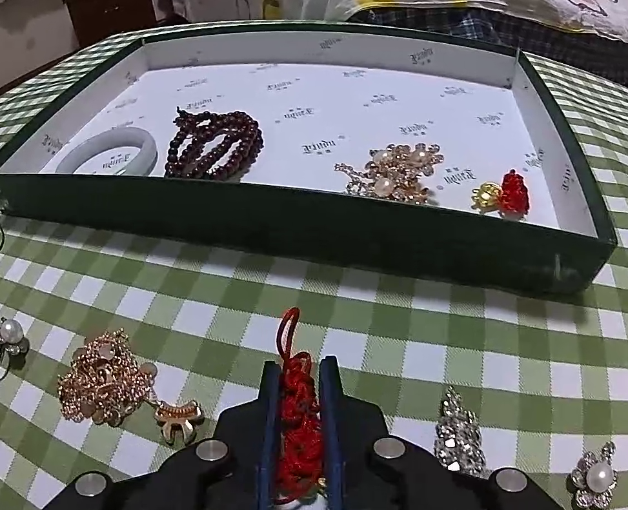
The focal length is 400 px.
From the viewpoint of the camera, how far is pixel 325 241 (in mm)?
153

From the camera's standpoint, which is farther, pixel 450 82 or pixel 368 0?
pixel 368 0

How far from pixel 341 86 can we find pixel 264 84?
0.189ft

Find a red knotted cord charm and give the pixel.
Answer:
(299, 411)

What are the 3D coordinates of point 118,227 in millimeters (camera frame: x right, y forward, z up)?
(-97, 179, 14)

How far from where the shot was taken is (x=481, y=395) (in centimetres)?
12.0

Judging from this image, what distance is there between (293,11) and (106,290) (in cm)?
57.1

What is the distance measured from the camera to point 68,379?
0.122 m

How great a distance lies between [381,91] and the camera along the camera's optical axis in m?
0.259

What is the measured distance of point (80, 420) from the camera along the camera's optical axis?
11.7cm

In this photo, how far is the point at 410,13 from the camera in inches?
19.15

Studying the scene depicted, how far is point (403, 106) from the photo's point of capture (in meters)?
0.244

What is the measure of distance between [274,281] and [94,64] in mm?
481

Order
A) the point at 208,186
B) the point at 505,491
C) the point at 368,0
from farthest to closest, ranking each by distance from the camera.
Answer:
the point at 368,0 > the point at 208,186 > the point at 505,491

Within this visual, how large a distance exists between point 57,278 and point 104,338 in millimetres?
56

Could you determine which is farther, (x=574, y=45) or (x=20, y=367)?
(x=574, y=45)

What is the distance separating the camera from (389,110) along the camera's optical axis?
0.786 feet

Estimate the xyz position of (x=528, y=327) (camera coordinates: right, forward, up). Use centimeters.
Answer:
(8.4, 13.6, -2.7)
